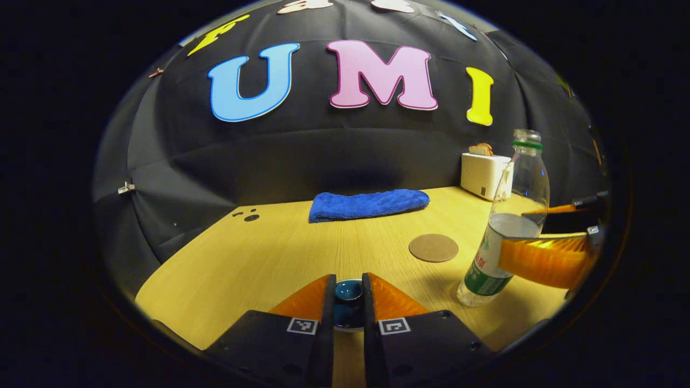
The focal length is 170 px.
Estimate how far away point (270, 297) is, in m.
0.19
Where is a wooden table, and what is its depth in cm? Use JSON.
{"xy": [259, 258], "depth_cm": 28.8}
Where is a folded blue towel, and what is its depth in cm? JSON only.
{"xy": [369, 205], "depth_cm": 49.4}
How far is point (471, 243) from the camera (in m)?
0.26
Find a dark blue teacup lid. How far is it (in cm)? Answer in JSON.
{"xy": [349, 292], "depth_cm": 11.7}
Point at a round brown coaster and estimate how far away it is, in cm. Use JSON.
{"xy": [433, 248], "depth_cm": 27.1}
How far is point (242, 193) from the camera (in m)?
0.56
